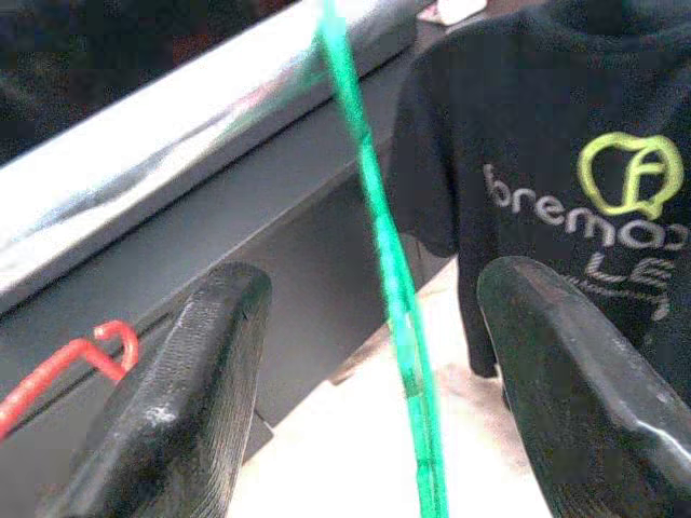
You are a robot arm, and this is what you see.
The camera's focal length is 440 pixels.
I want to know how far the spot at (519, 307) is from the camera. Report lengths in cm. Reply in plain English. The spot at (519, 307) has a depth from the camera of 8.1 cm.
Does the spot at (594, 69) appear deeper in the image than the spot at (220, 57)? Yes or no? yes
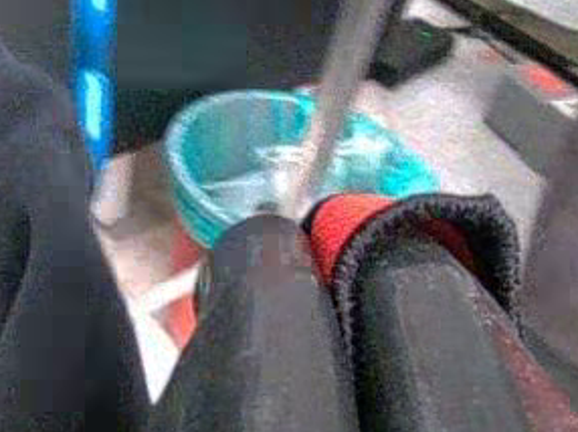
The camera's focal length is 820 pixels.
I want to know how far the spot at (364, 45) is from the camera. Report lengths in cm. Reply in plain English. The spot at (364, 45) has a depth from the camera of 56.4 cm.
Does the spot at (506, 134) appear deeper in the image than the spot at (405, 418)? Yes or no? yes
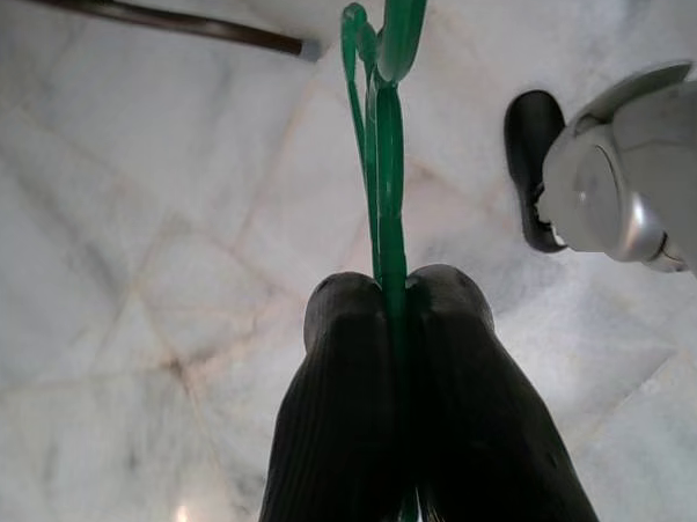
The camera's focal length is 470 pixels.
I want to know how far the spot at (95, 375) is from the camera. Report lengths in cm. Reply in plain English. The spot at (95, 375) has a depth from the camera of 79.0 cm.
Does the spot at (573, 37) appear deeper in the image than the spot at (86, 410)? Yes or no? no
